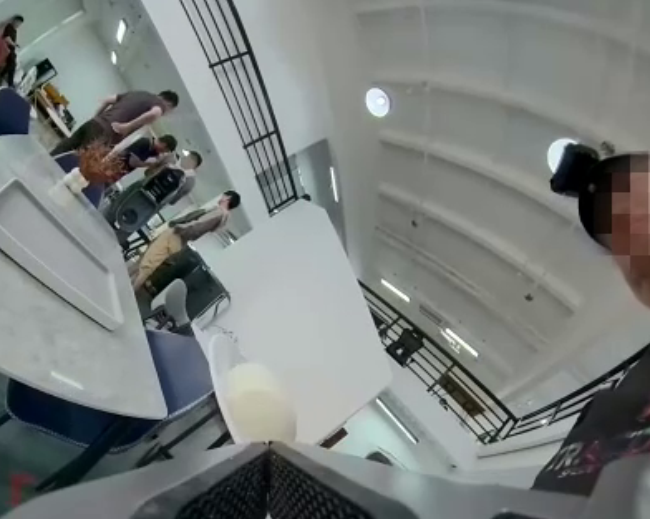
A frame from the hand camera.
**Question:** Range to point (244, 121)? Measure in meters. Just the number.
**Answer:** 4.042

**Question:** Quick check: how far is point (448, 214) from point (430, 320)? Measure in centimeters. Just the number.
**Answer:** 271.3

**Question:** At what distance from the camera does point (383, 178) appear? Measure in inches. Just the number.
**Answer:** 229.9

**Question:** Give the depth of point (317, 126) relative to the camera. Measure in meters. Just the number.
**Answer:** 4.928

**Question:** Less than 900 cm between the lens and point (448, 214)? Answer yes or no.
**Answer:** yes

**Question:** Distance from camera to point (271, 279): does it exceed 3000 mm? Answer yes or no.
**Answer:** yes

